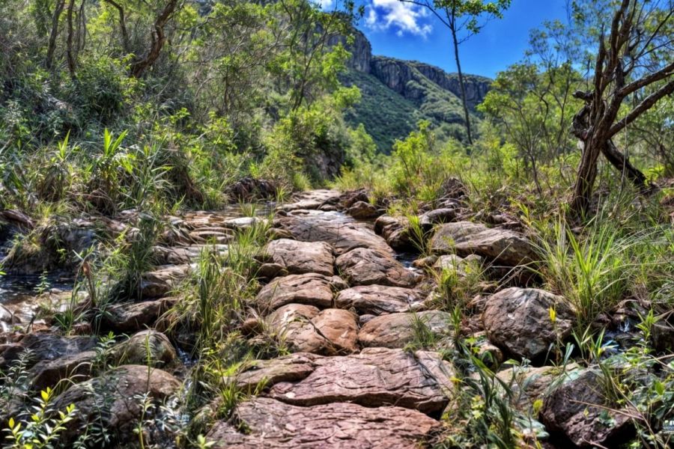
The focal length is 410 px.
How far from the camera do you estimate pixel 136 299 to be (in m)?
3.28

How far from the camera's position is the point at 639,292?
8.80 ft

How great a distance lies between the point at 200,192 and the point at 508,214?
197 inches

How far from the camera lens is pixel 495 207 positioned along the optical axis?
5629 mm

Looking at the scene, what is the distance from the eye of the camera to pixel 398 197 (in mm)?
8352

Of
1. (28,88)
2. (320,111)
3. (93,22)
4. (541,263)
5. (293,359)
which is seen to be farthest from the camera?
(320,111)

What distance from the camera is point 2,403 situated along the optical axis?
200 centimetres

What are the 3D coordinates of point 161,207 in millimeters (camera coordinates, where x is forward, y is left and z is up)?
(4895, 2108, 202)

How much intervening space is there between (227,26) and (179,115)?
6.70 m

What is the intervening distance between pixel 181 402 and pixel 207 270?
1.12 m

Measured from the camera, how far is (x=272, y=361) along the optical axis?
2.53 meters

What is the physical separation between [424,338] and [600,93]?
10.7 ft

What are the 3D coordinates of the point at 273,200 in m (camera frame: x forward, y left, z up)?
(9.36, 1.45, 0.56)

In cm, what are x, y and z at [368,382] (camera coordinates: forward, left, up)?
(233, -18, -90)

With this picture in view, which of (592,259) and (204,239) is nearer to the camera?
(592,259)

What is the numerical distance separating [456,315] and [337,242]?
101 inches

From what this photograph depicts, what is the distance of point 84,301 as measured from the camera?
304 cm

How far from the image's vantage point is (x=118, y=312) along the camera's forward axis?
299 centimetres

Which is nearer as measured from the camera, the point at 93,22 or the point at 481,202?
the point at 481,202

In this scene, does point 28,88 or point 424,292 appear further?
point 28,88

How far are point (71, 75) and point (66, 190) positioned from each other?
483cm

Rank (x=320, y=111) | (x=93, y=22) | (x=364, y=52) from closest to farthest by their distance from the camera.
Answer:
1. (x=93, y=22)
2. (x=320, y=111)
3. (x=364, y=52)

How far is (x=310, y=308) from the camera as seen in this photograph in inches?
128
